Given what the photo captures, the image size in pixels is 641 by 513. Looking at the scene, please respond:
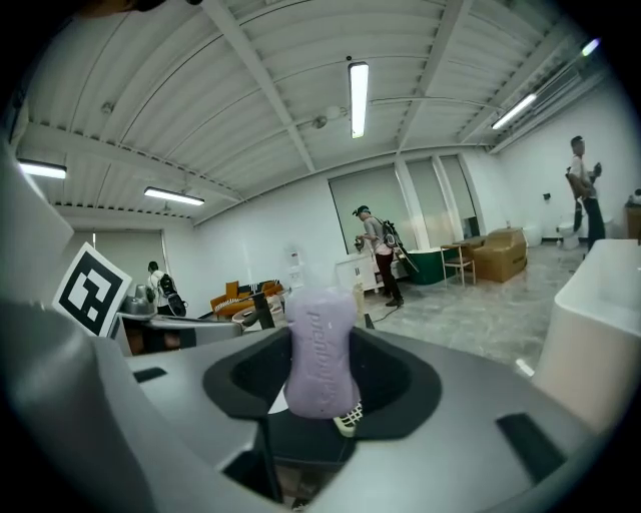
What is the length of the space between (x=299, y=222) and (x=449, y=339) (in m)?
3.044

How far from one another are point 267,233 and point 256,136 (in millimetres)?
2005

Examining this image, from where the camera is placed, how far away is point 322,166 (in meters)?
2.822

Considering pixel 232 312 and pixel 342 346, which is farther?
pixel 232 312

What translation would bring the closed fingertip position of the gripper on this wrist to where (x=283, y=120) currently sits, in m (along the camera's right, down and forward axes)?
(-0.441, -1.675, 1.321)

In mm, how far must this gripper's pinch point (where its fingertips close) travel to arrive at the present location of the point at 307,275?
3106

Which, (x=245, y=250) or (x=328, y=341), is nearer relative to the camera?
(x=328, y=341)

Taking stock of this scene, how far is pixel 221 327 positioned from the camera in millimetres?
141

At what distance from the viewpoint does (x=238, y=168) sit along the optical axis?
2.304m

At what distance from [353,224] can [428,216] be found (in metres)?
1.652

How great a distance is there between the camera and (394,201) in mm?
2919

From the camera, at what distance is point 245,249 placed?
341.3 centimetres

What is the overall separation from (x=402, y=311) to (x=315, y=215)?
235.8 cm

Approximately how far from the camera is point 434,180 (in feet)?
8.837

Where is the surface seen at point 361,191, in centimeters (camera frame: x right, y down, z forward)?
(85.1, -135.6, 301.8)

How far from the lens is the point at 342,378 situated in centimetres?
8.5

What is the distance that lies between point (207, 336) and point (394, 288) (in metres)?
2.230

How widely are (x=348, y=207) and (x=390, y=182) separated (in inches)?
43.08

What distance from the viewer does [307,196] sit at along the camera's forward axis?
3.103 m

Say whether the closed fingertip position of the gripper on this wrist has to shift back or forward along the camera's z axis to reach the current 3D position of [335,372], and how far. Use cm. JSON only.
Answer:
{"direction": "back", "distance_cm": 2.1}

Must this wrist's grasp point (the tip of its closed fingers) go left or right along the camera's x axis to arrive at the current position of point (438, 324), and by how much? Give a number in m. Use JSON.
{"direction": "right", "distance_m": 1.212}

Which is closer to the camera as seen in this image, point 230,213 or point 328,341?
point 328,341

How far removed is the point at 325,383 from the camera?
0.084 meters

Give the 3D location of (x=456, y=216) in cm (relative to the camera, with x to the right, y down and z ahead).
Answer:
(293.4, -83.6, 257.2)

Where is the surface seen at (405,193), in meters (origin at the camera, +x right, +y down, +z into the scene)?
(1.772, -1.299, 2.811)
